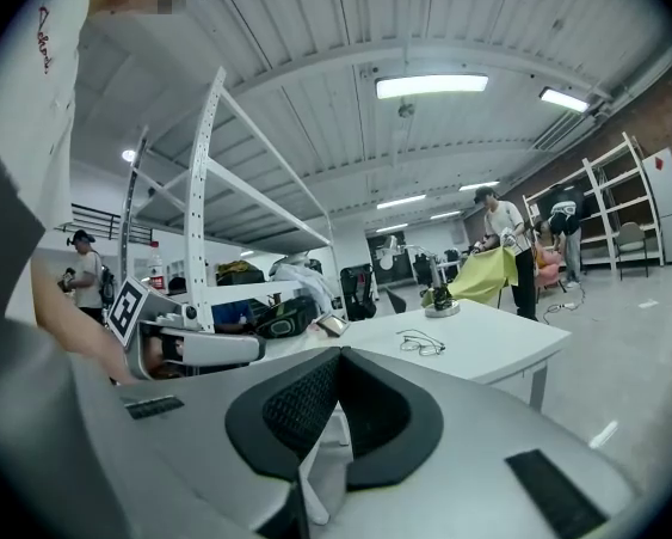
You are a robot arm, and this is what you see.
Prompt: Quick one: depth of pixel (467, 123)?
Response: 188.6 centimeters.

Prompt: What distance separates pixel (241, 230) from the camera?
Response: 115.4 centimeters.

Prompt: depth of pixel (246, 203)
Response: 82.3 centimeters.

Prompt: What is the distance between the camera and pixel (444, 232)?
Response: 476.2 centimeters.

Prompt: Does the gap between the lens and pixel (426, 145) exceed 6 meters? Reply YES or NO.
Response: NO.

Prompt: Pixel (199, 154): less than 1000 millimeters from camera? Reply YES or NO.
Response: YES.

